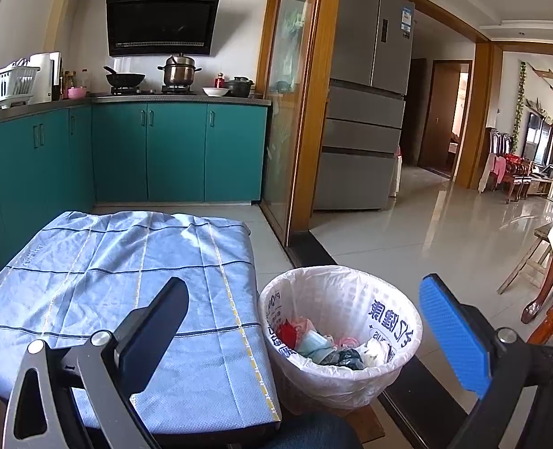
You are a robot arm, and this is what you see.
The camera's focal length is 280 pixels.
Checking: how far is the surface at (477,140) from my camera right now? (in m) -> 3.17 m
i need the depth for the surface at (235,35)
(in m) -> 1.92 m
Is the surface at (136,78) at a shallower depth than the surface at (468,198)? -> yep
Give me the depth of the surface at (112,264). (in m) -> 0.46 m
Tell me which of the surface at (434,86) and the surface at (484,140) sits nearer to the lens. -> the surface at (484,140)
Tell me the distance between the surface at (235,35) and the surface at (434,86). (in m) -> 3.61 m
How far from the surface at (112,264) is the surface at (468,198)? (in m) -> 3.65 m
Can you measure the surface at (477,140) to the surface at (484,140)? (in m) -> 0.13 m
